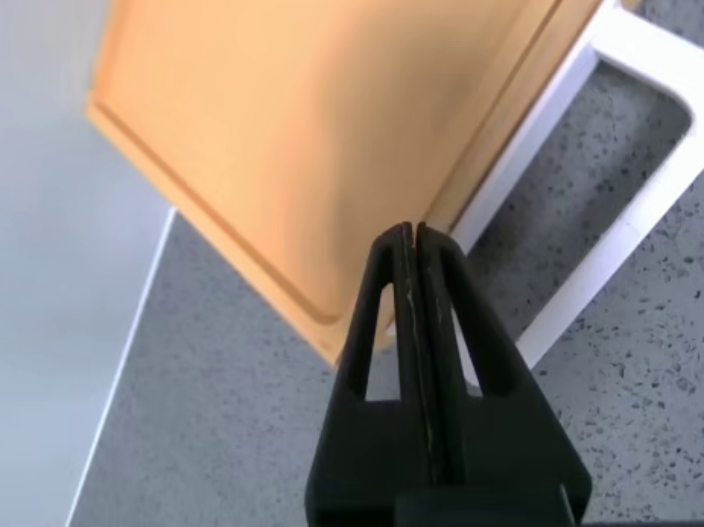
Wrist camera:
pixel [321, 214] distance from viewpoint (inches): 8.1
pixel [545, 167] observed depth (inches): 8.6
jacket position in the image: No jacket visible.
